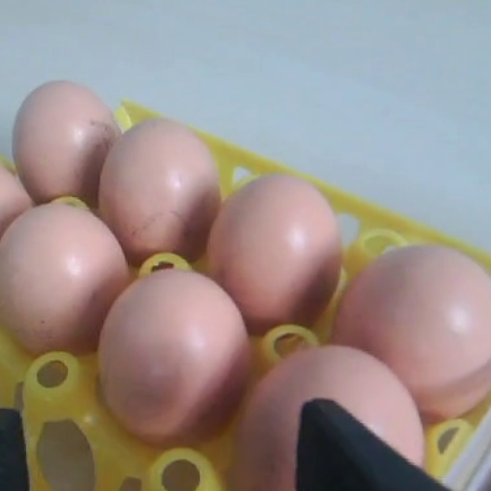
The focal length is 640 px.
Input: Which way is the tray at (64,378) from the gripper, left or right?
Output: Going by the photo, left.
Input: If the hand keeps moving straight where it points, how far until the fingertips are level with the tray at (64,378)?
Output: The tray at (64,378) is 59 millimeters ahead.
